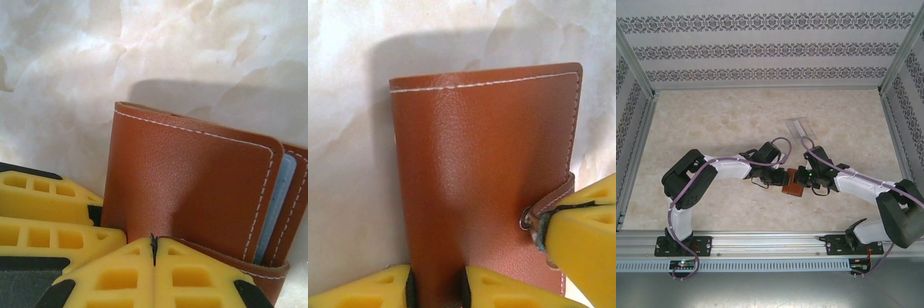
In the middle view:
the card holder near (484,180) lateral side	right
